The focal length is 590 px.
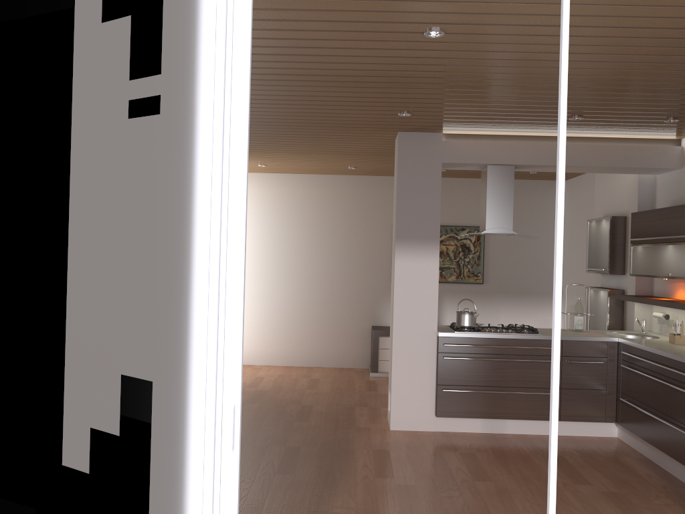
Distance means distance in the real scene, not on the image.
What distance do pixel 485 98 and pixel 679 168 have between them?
2.35 metres

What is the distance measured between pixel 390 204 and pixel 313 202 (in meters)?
1.09

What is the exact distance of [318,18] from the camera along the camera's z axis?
9.39ft

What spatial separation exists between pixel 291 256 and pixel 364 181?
146 centimetres

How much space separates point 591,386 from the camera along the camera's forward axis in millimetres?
5259

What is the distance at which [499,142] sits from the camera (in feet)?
17.6

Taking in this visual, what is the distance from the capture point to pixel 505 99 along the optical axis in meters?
4.20

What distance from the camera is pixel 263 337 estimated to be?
8335 mm

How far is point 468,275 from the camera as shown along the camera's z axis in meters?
8.27

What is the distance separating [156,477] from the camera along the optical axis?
1.94 m

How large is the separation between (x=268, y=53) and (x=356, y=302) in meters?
5.29

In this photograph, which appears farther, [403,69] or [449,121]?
[449,121]

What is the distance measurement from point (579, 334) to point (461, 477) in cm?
194

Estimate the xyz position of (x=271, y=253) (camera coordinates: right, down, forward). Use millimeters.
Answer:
(-1000, -52, 8331)

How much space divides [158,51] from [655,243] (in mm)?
4644

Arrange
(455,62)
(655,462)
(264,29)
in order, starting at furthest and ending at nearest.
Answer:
(655,462) > (455,62) > (264,29)

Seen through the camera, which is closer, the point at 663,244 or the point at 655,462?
the point at 655,462

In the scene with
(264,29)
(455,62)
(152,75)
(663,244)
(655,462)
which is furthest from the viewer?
(663,244)

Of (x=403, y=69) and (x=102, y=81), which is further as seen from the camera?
(x=403, y=69)

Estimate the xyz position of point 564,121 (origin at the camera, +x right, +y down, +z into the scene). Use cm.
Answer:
(73, -44, 194)

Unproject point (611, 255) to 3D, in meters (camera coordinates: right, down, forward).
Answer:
(2.75, -0.01, 6.05)

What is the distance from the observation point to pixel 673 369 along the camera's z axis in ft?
14.1

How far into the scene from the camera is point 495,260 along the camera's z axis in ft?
27.2
